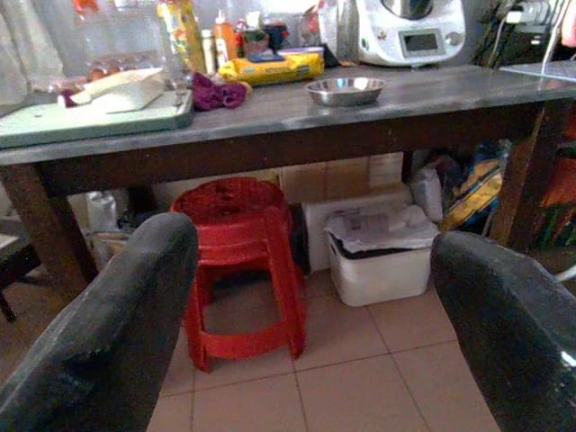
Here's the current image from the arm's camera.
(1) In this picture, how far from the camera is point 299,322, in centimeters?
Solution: 99.0 centimeters from the camera.
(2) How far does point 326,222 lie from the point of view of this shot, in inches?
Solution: That's 47.1 inches.
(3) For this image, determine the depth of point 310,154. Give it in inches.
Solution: 26.4 inches, roughly.
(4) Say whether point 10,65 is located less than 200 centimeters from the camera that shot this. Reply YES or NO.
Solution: YES
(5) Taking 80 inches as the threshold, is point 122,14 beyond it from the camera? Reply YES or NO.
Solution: NO
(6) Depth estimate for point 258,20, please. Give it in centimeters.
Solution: Its depth is about 110.4 centimeters.
